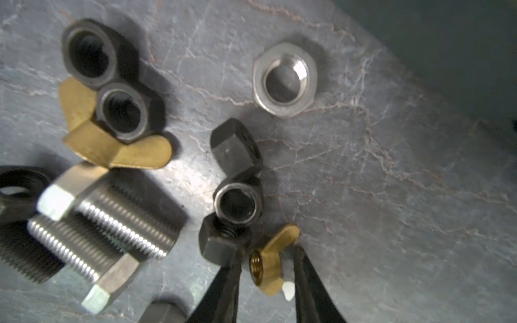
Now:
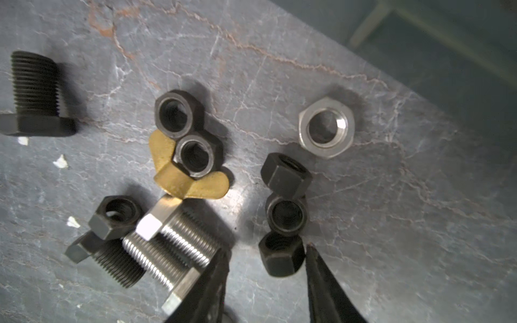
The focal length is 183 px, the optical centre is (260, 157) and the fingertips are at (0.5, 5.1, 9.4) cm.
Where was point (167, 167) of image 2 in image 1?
[84, 125]
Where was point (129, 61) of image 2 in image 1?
out of view
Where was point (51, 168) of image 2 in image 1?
out of view
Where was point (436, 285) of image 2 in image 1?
[393, 259]
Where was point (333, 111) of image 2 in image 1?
[293, 60]
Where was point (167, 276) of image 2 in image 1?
[91, 265]
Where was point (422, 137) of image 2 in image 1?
[388, 102]
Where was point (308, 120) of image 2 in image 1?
[264, 71]
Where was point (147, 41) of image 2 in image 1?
out of view
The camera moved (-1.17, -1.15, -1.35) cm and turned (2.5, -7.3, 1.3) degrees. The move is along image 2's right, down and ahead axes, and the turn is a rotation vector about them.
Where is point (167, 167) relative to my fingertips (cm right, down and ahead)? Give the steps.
Match in image 1: (84, 125)
Lens distortion: small
Corrected for the turn = (84, 125) rotated by (-2.5, 7.3, -1.3) degrees = (124, 139)
Parallax in x = 124 - 167 = -43 px
Pixels from centre = 124 - 260 = -136 px
Depth = (focal length * move right - pixels from centre * move ahead) / parallax = (183 * (-1.17) - (-136) * (-1.35)) / (-43) = (-214.11 - 183.6) / (-43) = -397.71 / (-43) = 9.2 cm
Right of the camera = (x - centre x) * depth / focal length = (167 - 260) * 9.2 / 183 = -4.7 cm
Down from the camera = (y - centre y) * depth / focal length = (167 - 157) * 9.2 / 183 = 0.5 cm
Offset = (right, down, depth) - fingertips = (-4.7, 0.5, 9.2) - (0.5, 5.1, 9.4) = (-5.2, -4.6, -0.2) cm
Between the fingers? no
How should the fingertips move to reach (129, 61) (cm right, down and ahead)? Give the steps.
Match in image 1: out of view, so can't triangulate
Depth: about 9.9 cm
Right of the camera: about -7.2 cm
Down from the camera: about -4.9 cm
Offset = (right, down, depth) - fingertips = (-7.2, -4.9, 9.9) - (0.5, 5.1, 9.4) = (-7.7, -10.0, 0.5) cm
Between the fingers? no
